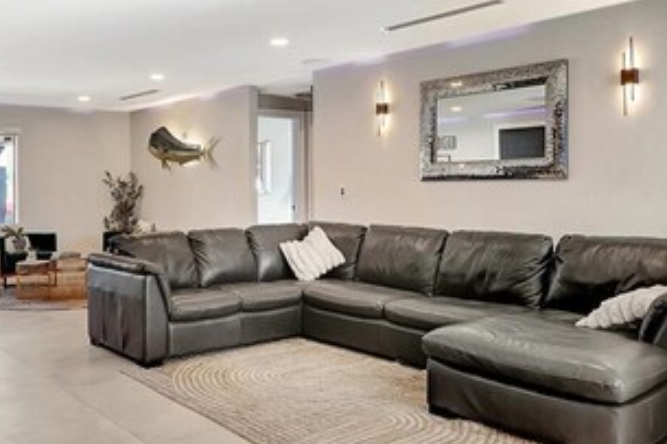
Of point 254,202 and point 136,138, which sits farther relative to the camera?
point 136,138

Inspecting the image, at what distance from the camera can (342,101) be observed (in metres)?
6.44

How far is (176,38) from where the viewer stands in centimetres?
486

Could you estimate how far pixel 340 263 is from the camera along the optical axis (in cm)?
575

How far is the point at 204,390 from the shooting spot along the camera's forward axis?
389 centimetres

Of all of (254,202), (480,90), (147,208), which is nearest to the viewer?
(480,90)

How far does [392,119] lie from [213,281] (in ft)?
7.35

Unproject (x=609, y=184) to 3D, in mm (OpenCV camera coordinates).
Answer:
(1862, -267, 4775)

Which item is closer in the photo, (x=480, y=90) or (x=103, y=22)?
(x=103, y=22)

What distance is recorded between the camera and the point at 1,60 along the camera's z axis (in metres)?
5.34

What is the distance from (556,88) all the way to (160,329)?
11.0 ft

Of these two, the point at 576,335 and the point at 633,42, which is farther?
the point at 633,42

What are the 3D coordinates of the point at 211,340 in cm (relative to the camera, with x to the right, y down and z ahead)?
(-92, 87, 468)

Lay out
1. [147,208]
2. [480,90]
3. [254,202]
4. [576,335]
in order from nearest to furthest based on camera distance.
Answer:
1. [576,335]
2. [480,90]
3. [254,202]
4. [147,208]

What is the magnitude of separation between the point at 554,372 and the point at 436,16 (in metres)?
2.54

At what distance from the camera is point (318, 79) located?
21.8 ft

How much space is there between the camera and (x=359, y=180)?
20.7ft

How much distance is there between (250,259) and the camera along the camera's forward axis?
5.50 metres

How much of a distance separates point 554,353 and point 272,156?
5954mm

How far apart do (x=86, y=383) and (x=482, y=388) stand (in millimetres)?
2383

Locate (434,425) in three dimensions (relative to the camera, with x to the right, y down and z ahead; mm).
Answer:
(493, 1045, 3464)

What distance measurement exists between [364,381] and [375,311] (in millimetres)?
676

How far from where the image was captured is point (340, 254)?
19.0 feet
